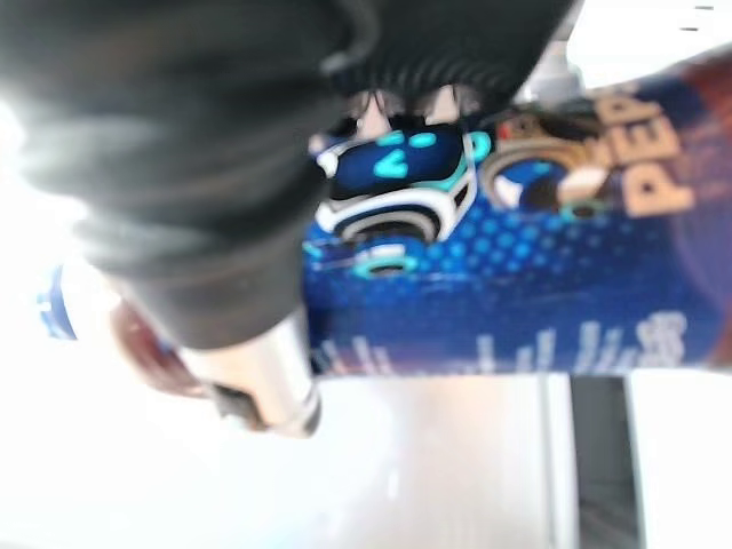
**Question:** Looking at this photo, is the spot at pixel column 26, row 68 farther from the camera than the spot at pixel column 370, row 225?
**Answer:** No.

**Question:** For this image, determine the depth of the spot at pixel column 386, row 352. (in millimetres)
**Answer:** 96 millimeters.

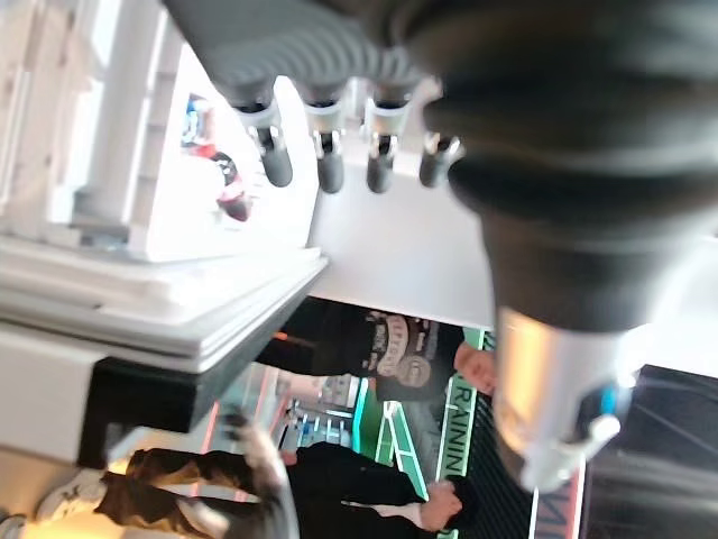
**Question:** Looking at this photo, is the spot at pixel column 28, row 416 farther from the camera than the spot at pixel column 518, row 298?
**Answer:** Yes.

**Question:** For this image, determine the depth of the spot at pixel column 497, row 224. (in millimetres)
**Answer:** 68 millimeters.

